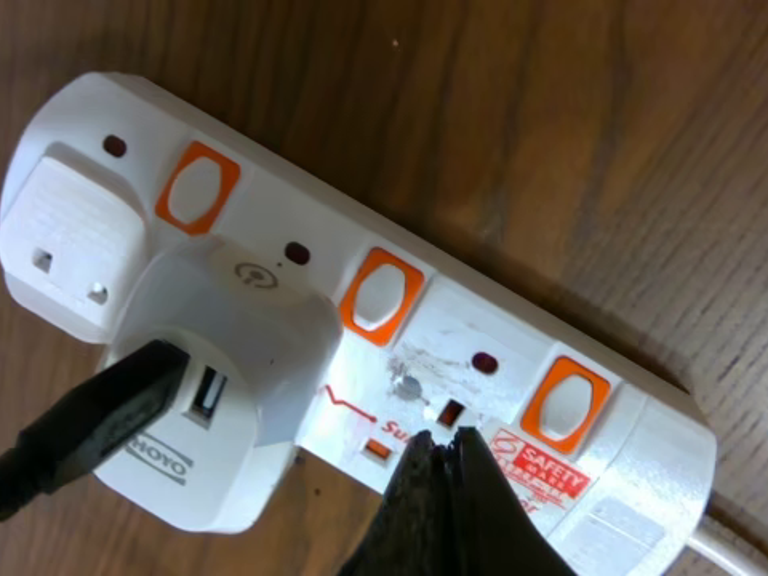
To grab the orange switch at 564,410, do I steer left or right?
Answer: right
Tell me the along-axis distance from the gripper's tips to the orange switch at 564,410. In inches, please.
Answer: 1.4
